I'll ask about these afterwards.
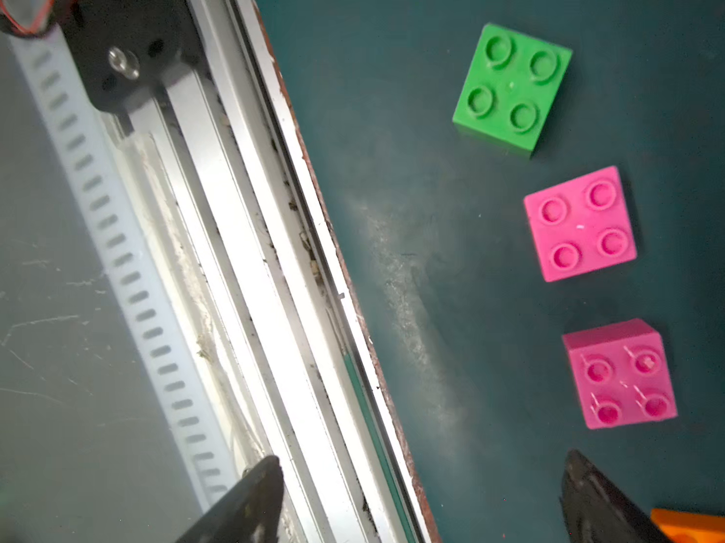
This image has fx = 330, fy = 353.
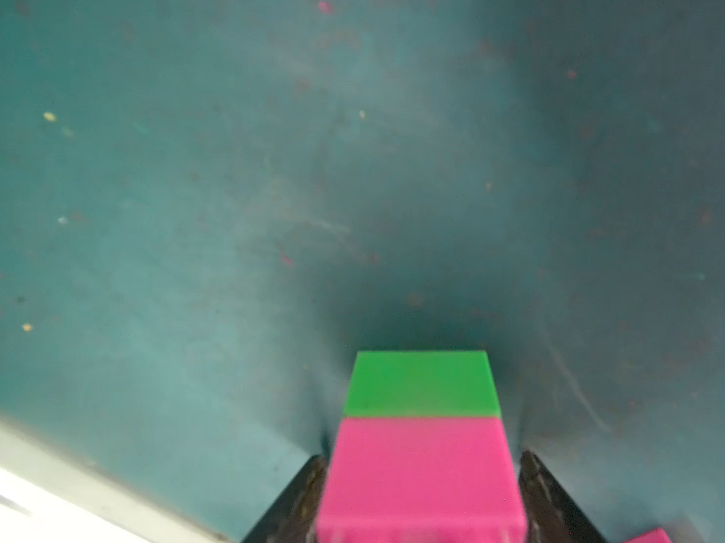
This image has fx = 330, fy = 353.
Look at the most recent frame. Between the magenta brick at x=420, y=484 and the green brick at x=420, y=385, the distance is 2cm.
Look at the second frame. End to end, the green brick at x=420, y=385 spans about 3cm.
